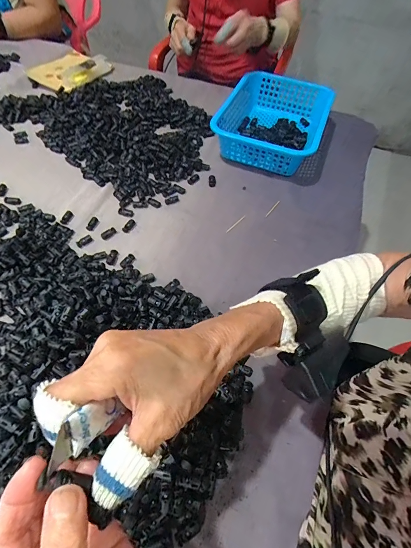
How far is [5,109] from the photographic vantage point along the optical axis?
0.741 metres

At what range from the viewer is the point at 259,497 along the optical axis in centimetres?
34.5

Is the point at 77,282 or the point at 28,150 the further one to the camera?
the point at 28,150

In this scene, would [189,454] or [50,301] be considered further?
[50,301]

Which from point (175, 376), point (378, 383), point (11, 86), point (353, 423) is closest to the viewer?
point (175, 376)

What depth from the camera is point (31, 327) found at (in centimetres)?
40.9

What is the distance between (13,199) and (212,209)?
15.11 inches

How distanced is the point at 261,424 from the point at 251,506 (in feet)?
0.276

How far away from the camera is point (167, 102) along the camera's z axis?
754mm

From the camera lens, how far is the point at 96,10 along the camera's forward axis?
1.209m

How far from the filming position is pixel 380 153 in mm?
1597

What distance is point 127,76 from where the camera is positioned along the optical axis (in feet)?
2.931

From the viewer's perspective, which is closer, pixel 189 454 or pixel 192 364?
pixel 192 364

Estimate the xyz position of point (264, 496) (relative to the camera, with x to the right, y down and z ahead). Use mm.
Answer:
(67, 252, 346)

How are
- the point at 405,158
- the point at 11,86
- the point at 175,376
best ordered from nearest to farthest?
the point at 175,376
the point at 11,86
the point at 405,158

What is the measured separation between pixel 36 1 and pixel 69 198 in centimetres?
83.4

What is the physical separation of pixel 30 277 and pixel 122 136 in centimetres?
37.1

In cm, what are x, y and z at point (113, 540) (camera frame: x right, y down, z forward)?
(-5.6, 16.3, 18.7)

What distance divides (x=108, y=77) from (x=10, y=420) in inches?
35.44

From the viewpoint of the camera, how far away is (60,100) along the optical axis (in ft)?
2.472

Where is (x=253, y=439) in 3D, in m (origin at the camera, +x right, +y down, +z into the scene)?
(0.059, 0.203, 0.374)

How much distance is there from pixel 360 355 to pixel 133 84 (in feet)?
2.868

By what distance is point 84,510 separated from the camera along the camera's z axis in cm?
15.3
